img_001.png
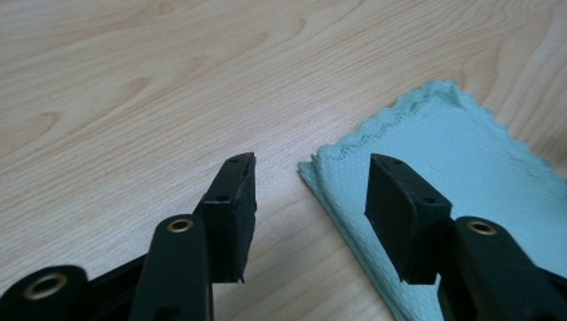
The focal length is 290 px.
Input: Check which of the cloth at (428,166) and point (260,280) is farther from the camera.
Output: The cloth at (428,166).
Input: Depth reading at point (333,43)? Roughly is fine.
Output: About 20 centimetres from the camera.
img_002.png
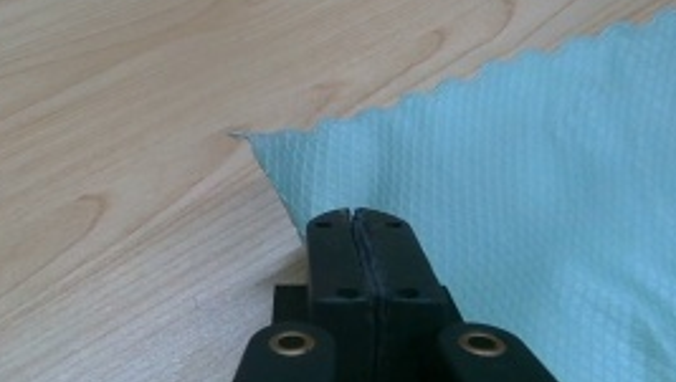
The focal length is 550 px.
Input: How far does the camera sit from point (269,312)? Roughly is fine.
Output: I'd estimate 15 centimetres.
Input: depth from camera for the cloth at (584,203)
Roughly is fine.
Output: It's about 17 centimetres away.
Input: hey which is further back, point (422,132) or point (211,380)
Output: Point (422,132) is the more distant one.
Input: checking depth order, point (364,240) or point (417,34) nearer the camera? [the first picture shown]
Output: I'd say point (364,240).
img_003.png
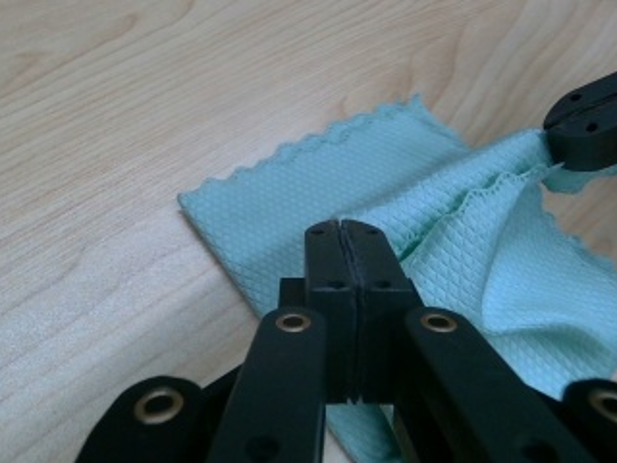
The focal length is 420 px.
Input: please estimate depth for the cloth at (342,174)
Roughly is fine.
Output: The camera is 18 centimetres from the cloth at (342,174).
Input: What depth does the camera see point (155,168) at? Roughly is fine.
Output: Estimated at 16 centimetres.
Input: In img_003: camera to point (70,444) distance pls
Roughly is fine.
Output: I'd estimate 12 centimetres.
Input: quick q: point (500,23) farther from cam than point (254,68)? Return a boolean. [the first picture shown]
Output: true
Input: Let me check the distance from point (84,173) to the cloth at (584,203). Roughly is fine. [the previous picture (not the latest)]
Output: Roughly 15 centimetres.
